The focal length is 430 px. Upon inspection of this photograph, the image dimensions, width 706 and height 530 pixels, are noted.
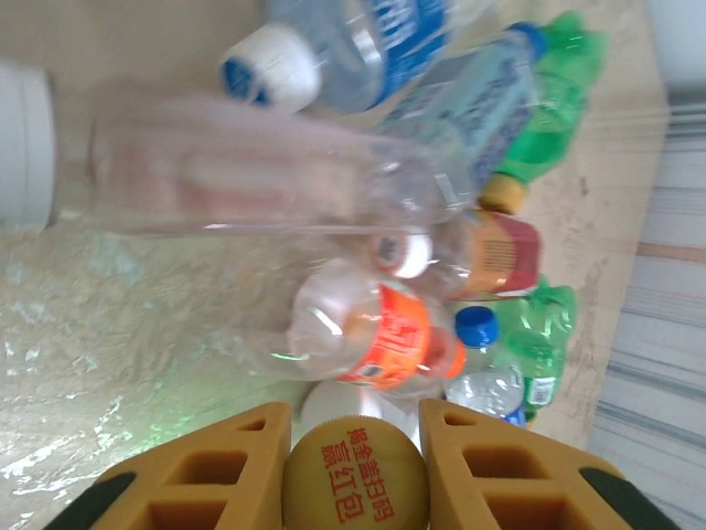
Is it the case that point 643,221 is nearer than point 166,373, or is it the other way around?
point 166,373

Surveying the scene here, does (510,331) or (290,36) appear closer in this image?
(290,36)

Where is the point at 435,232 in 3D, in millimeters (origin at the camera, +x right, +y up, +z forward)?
(46, 16, 229)

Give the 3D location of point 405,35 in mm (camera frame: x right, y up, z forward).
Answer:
(21, 85, 160)

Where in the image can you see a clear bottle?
(254, 181)

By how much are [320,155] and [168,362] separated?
0.356ft

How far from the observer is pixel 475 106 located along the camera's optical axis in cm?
21.7

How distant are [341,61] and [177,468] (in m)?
0.144

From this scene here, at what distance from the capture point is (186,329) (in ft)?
0.610

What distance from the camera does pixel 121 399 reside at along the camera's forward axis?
0.171 m

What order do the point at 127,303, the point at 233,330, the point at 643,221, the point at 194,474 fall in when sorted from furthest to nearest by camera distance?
the point at 643,221, the point at 233,330, the point at 127,303, the point at 194,474

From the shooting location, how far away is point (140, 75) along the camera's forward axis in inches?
6.24

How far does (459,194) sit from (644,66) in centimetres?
58.0

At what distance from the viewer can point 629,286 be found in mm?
780

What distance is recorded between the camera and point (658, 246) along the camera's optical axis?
2.517 ft

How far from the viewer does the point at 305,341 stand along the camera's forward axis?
7.00 inches

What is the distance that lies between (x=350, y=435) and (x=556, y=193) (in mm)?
442

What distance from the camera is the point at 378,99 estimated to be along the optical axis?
0.177 m
